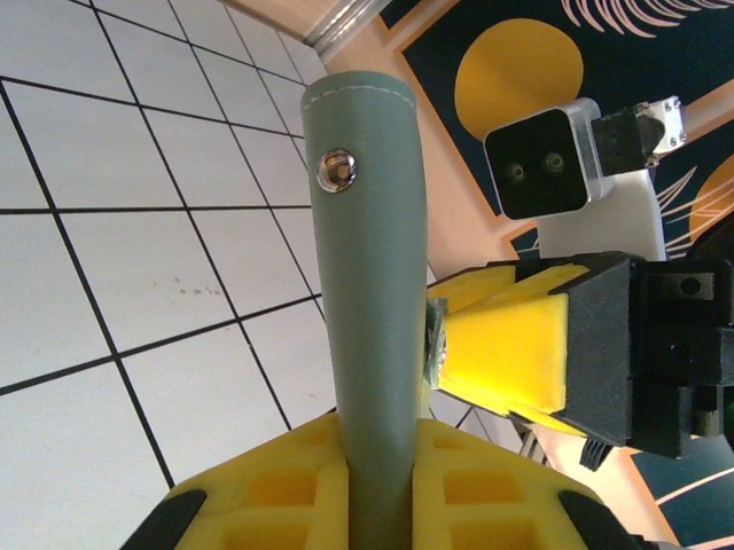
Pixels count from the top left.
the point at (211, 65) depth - 49 centimeters
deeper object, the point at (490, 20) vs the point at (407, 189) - The point at (490, 20)
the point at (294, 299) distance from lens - 42 centimeters
